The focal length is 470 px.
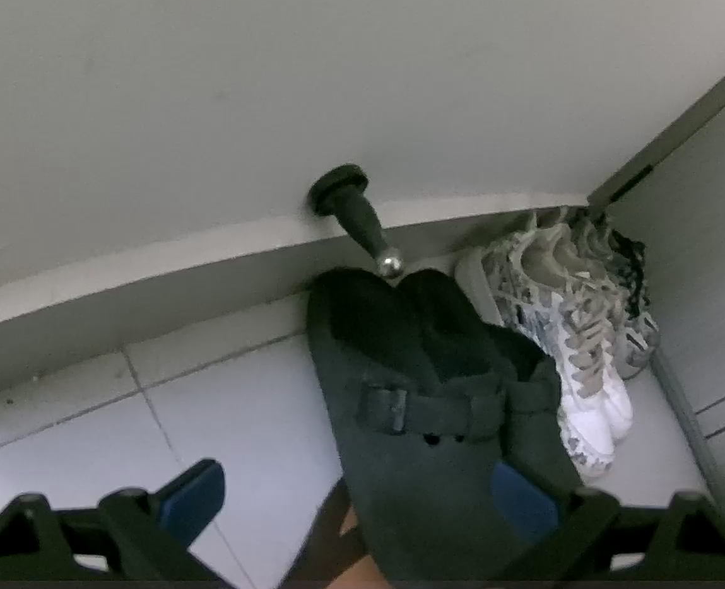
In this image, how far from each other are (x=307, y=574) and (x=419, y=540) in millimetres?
76

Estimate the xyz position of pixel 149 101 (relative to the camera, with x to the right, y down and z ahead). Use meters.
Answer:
(-0.082, -0.078, 0.157)

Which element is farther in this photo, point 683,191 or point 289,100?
point 683,191

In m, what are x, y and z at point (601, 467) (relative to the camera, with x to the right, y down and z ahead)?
(0.253, 0.174, 0.416)

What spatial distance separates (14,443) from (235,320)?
0.183 metres

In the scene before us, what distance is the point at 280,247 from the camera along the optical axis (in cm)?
29.2

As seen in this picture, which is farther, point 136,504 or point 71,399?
point 71,399

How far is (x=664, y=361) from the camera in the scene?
0.720 m

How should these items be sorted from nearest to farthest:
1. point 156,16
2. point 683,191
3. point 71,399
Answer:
point 156,16 < point 71,399 < point 683,191

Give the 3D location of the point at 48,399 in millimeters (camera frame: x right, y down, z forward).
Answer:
(-191, 58, 230)

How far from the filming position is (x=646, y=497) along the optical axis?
1.672 feet

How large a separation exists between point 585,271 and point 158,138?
0.500 m

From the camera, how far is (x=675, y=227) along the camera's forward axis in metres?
0.676

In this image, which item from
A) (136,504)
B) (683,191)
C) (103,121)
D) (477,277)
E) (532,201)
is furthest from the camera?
(683,191)

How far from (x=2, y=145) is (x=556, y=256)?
544mm

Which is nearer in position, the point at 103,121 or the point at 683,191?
the point at 103,121

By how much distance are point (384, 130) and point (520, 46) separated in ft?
0.357

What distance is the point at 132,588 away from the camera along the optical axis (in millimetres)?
54

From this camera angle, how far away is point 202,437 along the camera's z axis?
0.275 metres

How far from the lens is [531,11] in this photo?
0.751 ft

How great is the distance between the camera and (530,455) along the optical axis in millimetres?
330

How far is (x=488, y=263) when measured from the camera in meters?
0.480

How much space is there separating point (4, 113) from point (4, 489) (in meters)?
0.199
